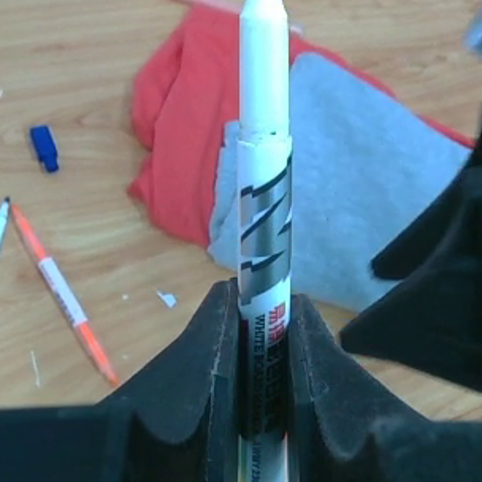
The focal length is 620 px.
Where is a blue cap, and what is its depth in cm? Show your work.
Position in the image: (42, 137)
Opposite edges: (37, 127), (54, 171)
Size in the image = √((54 - 37)² + (171 - 127)²) = 47 px
Real size ≈ 3.4 cm
Depth = focal length · real size / size in the image = 620 · 3.4 / 47 = 44.9 cm
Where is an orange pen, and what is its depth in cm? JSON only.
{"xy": [48, 268], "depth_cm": 39.3}
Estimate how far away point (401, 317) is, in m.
0.279
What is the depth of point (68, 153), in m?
0.441
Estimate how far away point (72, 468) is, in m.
0.038
